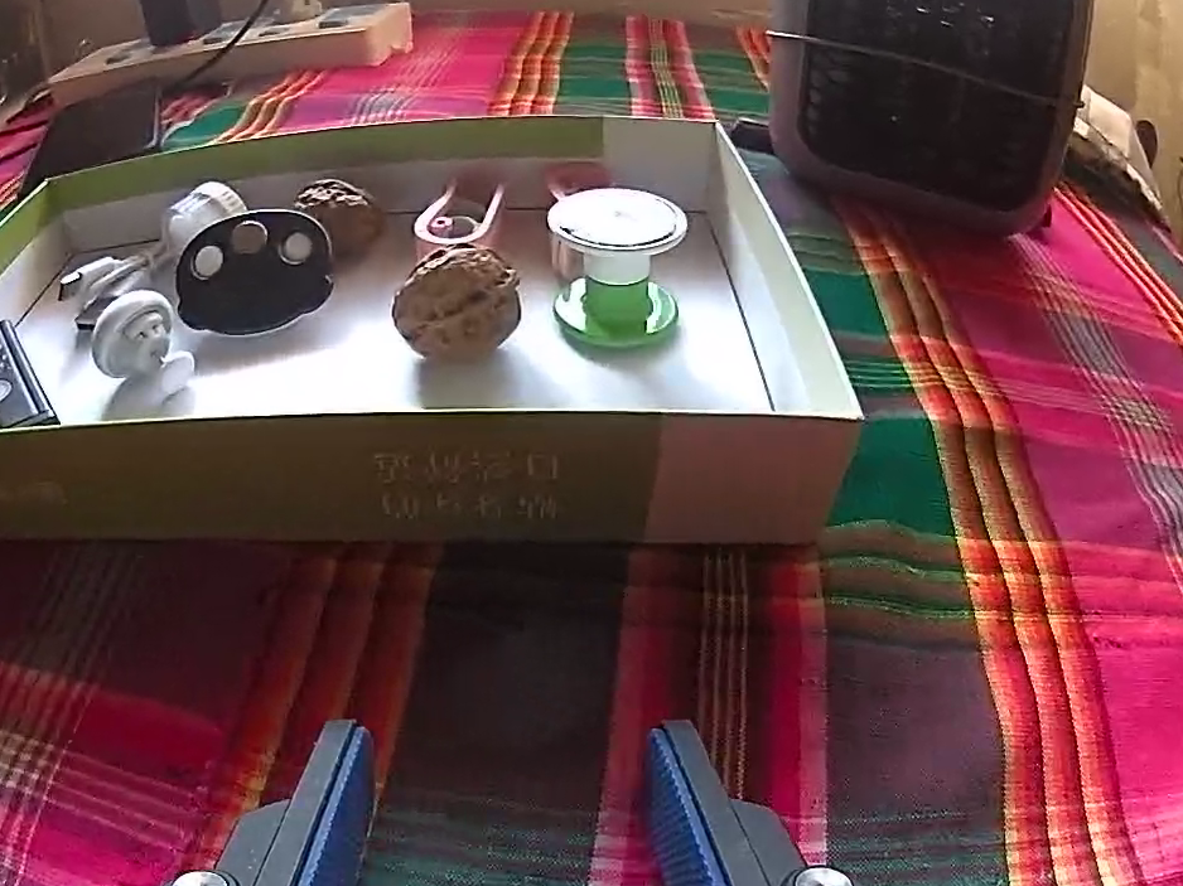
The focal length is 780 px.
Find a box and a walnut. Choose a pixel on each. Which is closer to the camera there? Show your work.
Box: at (307, 431), depth: about 13.3 cm
Walnut: at (460, 300), depth: about 17.6 cm
Comparison: 13.3 < 17.6
Closer: box
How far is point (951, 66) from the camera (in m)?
0.193
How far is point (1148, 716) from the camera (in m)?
0.120
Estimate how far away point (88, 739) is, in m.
0.132
